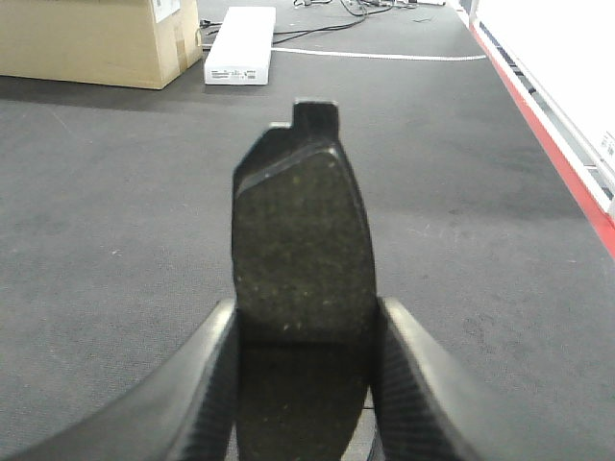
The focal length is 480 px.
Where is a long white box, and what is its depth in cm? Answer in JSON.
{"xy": [237, 60], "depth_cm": 106.7}
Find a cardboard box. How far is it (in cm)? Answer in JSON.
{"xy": [139, 43], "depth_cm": 97.8}
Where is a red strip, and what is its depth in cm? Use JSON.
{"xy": [573, 182], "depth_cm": 73.7}
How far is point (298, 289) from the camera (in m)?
0.117
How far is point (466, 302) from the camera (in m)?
0.523
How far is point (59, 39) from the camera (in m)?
1.000
